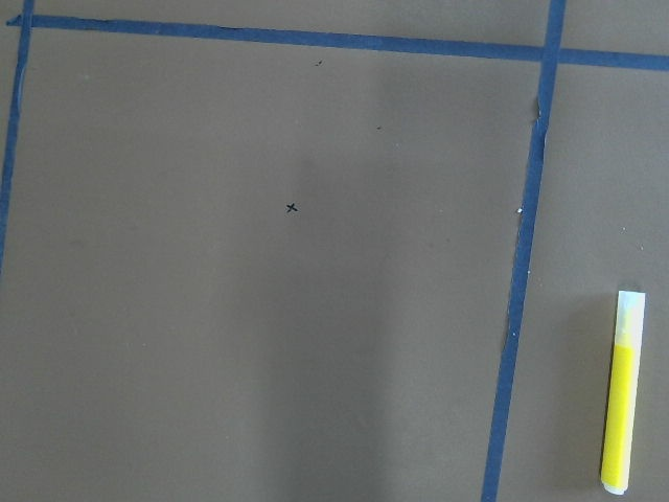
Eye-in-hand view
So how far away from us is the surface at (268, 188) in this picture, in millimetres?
360 mm
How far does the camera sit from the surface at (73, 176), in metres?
0.382 m
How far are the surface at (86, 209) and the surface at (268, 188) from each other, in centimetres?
14.8 cm
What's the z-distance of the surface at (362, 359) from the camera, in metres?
0.350 m
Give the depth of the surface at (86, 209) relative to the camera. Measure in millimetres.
380 mm
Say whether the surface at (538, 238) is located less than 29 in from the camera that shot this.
Yes
